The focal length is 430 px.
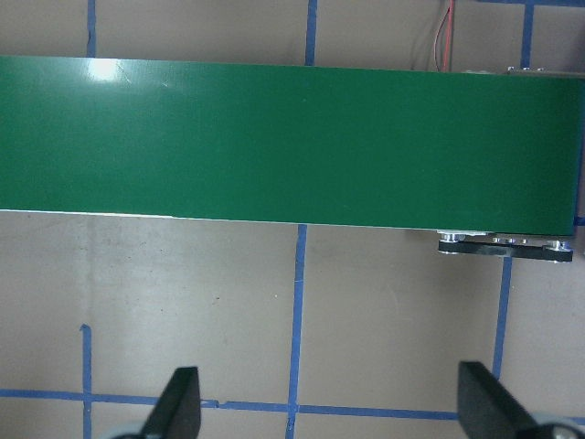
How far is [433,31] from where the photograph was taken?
0.463 m

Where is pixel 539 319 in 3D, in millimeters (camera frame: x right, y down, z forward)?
(286, 117, 494)

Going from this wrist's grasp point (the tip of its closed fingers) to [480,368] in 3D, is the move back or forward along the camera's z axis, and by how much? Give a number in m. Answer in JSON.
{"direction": "back", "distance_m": 0.024}

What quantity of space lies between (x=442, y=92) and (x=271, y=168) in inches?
6.96

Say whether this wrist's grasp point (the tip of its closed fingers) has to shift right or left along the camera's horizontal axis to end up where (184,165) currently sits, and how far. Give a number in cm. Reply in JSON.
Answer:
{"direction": "left", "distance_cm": 11.8}

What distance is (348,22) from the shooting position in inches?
18.25

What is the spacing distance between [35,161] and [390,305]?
1.325 feet

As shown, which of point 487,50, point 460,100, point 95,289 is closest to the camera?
point 460,100

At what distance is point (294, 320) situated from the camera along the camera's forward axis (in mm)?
497

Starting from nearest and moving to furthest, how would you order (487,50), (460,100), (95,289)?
1. (460,100)
2. (487,50)
3. (95,289)

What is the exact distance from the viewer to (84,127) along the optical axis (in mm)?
408

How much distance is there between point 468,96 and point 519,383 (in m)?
0.342

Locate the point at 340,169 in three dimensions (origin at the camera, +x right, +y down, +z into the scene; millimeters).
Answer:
(44, -48, 408)

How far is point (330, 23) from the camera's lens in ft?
1.522

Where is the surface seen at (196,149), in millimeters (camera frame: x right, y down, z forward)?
(-94, -67, 408)

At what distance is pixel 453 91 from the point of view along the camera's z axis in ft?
1.310

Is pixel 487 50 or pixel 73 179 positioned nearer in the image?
pixel 73 179

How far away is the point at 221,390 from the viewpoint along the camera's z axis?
1.661ft

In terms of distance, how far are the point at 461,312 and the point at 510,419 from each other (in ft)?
1.351

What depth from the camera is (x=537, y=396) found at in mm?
503

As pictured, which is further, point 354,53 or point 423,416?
point 423,416

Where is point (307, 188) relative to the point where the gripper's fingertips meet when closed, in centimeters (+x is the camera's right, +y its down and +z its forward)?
(0.1, -8.7, 24.9)

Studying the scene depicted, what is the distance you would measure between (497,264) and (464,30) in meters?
0.264

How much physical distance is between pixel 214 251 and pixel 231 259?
2.2 centimetres

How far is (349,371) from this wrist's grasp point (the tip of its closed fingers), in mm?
367

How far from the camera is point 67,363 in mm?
506

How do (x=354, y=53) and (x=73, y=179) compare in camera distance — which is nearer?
(x=73, y=179)
